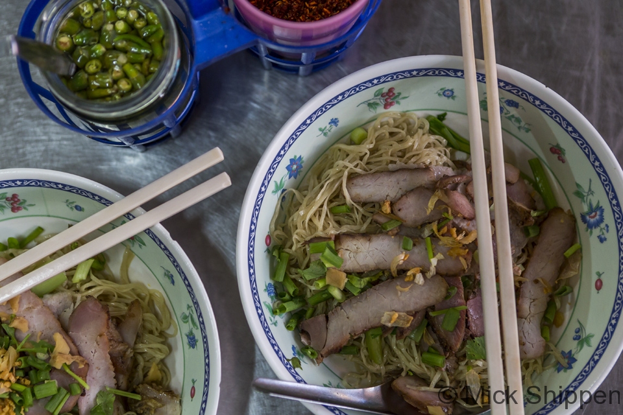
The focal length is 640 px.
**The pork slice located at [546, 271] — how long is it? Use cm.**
around 7.6 cm

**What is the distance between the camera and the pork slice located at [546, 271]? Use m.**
It's roughly 0.313 m from the lens.

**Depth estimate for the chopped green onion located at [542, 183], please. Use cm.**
Depth: 32.0 cm.

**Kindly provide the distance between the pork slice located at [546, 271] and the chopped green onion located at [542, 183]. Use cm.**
About 4.4 cm, straight-line.

